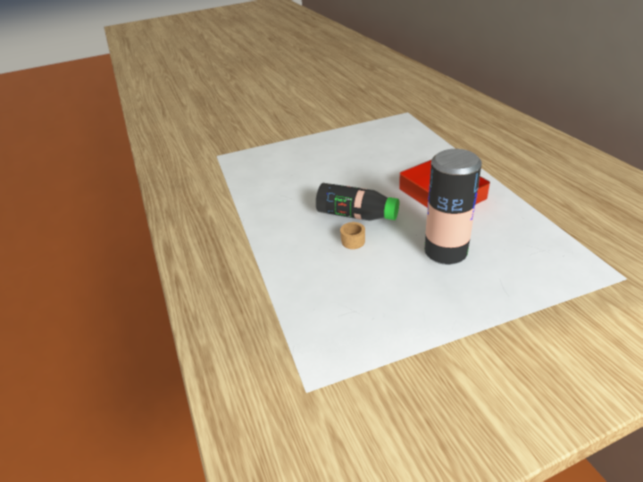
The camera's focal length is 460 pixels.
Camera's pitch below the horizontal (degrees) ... 38
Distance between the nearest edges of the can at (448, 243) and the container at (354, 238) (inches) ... 3
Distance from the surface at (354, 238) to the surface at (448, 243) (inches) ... 5
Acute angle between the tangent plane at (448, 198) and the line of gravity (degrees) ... 0
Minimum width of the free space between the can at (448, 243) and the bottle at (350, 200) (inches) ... 2
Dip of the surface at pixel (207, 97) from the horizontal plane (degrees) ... 0
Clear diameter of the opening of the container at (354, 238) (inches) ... 1
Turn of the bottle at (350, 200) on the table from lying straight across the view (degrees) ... 22
